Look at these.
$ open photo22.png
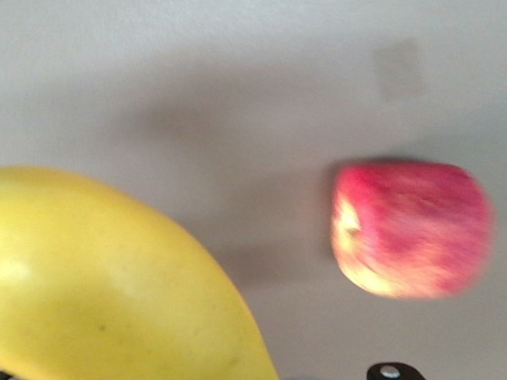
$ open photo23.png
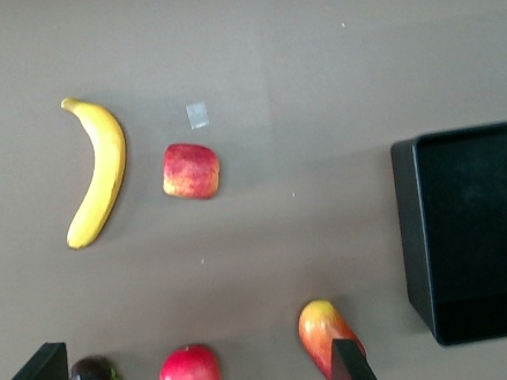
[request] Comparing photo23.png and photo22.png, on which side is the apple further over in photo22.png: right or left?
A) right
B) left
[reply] A) right
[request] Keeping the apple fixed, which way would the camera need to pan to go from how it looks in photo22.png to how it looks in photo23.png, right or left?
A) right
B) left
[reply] A) right
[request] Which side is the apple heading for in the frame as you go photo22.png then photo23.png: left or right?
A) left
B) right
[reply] A) left
